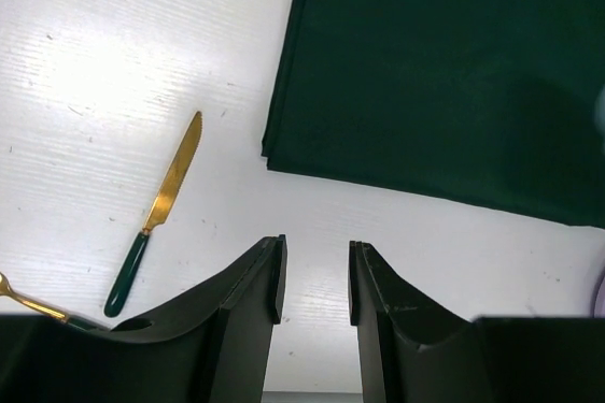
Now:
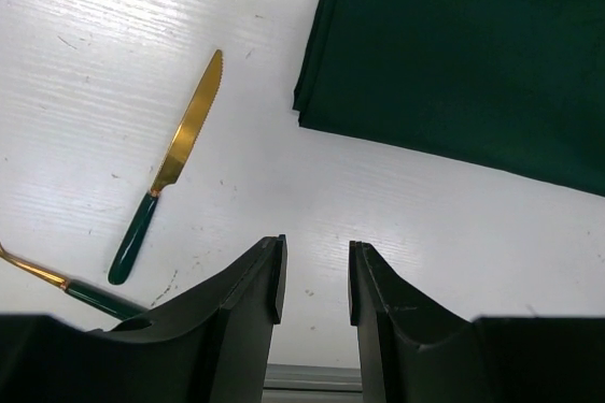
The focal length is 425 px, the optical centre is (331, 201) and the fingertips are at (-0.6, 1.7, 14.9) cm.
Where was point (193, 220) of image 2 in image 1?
[180, 255]
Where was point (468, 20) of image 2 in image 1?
[400, 78]
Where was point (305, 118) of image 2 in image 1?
[272, 161]
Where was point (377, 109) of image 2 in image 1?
[332, 151]
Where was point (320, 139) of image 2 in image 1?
[286, 180]
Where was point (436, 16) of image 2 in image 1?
[373, 76]
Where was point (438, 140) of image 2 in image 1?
[387, 175]
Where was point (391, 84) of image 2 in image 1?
[341, 131]
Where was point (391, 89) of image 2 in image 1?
[342, 135]
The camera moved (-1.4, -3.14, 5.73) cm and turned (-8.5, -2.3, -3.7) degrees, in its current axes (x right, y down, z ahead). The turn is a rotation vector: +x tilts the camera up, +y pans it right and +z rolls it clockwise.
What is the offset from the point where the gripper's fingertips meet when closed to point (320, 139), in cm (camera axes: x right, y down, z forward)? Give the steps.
Match in image 1: (286, 180)
Lens distortion: small
Corrected for the turn = (286, 180) rotated by (8.5, 2.3, 3.7) degrees = (306, 114)
Parallax in y = 114 − 139 = -25 px
Pixels from centre = 114 − 201 = -87 px
Depth = (focal length × move down − pixels from centre × move ahead) / parallax = (425 × (-3.14) − (-87) × 5.73) / (-25) = (-1334.5 − (-498.51)) / (-25) = -835.99 / (-25) = 33.4 cm
Right of the camera = (x − centre x) × depth / focal length = (320 − 331) × 33.4 / 425 = -0.9 cm
Down from the camera = (y − centre y) × depth / focal length = (139 − 201) × 33.4 / 425 = -4.9 cm
From the fingertips = (right, down, depth) − fingertips = (-0.9, -4.9, 33.4) − (-0.6, 1.7, 14.9) = (-0.3, -6.6, 18.5) cm
Between the fingers? no
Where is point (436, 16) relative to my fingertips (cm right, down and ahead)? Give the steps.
Match in image 1: (373, 76)
Lens distortion: small
Corrected for the turn = (373, 76) rotated by (8.5, 2.3, 3.7) degrees = (404, 7)
Parallax in x = 404 − 436 = -32 px
Pixels from centre = 404 − 331 = 73 px
Depth = (focal length × move right − pixels from centre × move ahead) / parallax = (425 × (-1.4) − 73 × 5.73) / (-32) = (-595 − 418.29) / (-32) = -1013.29 / (-32) = 31.7 cm
Right of the camera ≈ 7.9 cm
Down from the camera ≈ -13.9 cm
From the fingertips = (right, down, depth) − fingertips = (7.9, -13.9, 31.7) − (-0.6, 1.7, 14.9) = (8.5, -15.6, 16.8) cm
Between the fingers? no
